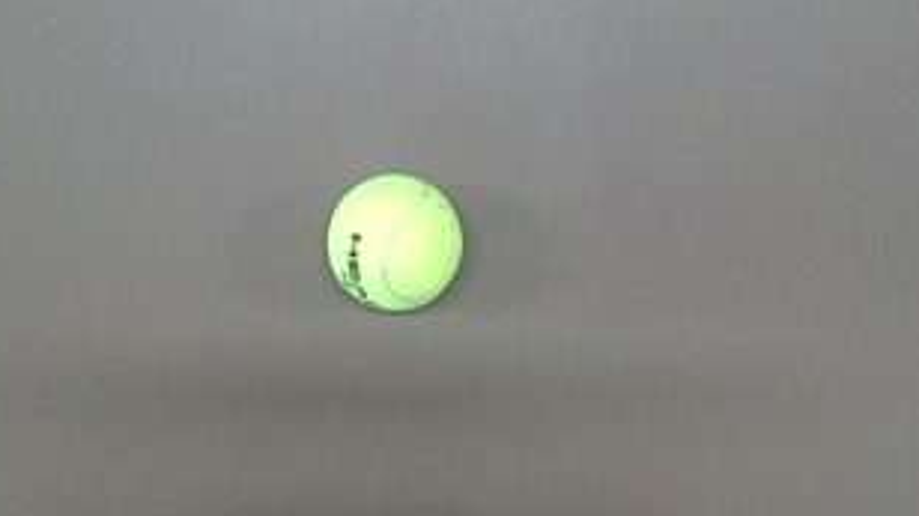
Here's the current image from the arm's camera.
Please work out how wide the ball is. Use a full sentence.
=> The ball is approximately 0.066 meters in width.
